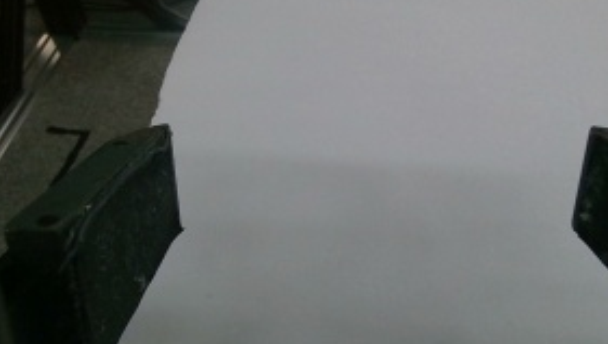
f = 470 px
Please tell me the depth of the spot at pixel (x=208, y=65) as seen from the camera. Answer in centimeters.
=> 18.9cm
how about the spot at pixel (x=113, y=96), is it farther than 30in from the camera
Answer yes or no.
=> yes
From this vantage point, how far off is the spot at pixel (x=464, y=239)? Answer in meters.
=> 0.144m
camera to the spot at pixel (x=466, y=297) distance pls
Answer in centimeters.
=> 13.2cm
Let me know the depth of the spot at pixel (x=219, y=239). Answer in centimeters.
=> 14.3cm
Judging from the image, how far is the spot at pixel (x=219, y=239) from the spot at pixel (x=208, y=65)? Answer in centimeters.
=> 7.9cm
